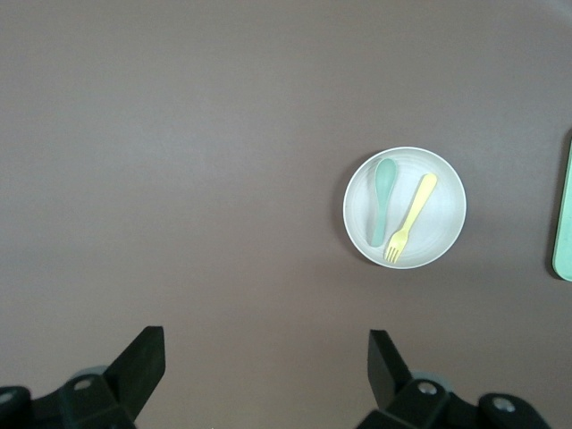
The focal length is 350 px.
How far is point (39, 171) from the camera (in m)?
0.59
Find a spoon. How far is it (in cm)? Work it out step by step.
Location: (386, 172)
Opposite edges: (381, 244), (387, 158)
Size in pixels = sqrt((387 - 381)^2 + (244 - 158)^2) = 86 px
Actual size: about 14.3 cm
Depth = focal length * actual size / size in pixels = 350 * 14.3 / 86 = 58.2 cm
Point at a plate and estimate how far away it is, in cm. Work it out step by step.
Location: (435, 230)
Opposite edges: (343, 207), (466, 207)
Size in pixels = 466 - 343 = 123 px
Actual size: about 19.9 cm
Depth = focal length * actual size / size in pixels = 350 * 19.9 / 123 = 56.6 cm
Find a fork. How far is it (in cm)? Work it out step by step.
Location: (398, 241)
Opposite edges: (388, 260), (432, 174)
Size in pixels = sqrt((432 - 388)^2 + (260 - 174)^2) = 97 px
Actual size: about 16.0 cm
Depth = focal length * actual size / size in pixels = 350 * 16.0 / 97 = 57.7 cm
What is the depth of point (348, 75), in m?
0.56
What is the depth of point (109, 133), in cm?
58.2
